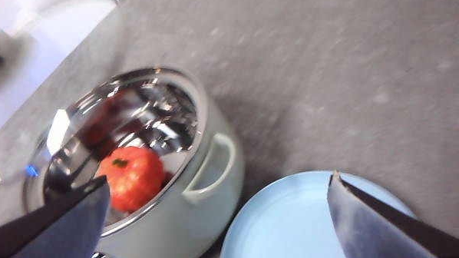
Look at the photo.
right of the claw: the shiny pot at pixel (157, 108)? -> no
to reach the blue plate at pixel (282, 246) the gripper should move how much each direction in its frame
Round it. Tell me briefly. -> It's 7cm to the right, 19cm down and 18cm forward.
